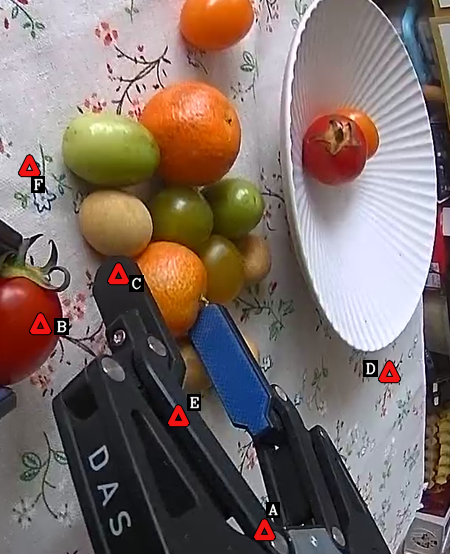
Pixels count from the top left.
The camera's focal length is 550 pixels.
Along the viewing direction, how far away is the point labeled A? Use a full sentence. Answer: From the viewpoint of this photo, the point labeled A is 12.1 cm away.
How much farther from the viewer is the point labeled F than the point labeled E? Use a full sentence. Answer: The depth offset of the point labeled F relative to the point labeled E is 4.8 cm.
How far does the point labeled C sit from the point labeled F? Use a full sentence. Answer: The segment joining the point labeled F and the point labeled C has a length of 5.0 cm.
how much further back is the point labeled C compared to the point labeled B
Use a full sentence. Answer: The depth offset of the point labeled C relative to the point labeled B is 3.6 cm.
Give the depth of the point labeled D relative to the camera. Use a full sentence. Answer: The point labeled D has a depth from the camera of 45.1 cm.
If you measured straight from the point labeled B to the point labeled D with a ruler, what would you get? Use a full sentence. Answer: A string stretched from the point labeled B to the point labeled D would measure 37.6 cm.
